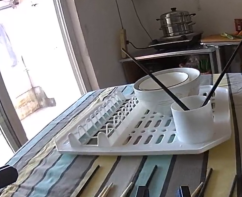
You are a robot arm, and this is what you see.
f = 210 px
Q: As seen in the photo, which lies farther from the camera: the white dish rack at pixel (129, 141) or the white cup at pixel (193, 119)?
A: white dish rack
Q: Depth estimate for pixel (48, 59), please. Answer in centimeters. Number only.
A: 305.0
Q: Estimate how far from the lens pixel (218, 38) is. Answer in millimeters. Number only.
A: 1201
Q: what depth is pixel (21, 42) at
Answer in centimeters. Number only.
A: 283.9
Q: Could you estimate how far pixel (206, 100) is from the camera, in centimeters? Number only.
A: 31.7
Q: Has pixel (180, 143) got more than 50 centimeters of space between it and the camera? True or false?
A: false
